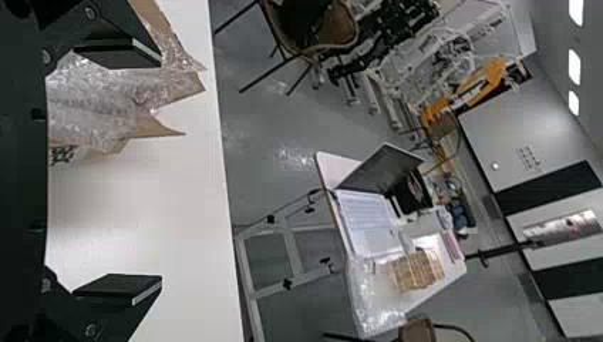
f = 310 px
Looking at this photo, what's the depth of point column 337, row 291?
Roughly 203.4 cm.
Looking at this photo, what's the depth of point column 211, row 113?
Roughly 61.6 cm.
Looking at this photo, what's the depth of point column 223, row 218?
Roughly 52.8 cm.
Looking at this photo, what's the depth of point column 168, row 154?
Roughly 50.7 cm.
Looking at this photo, what's the depth of point column 380, row 305?
Roughly 93.1 cm.
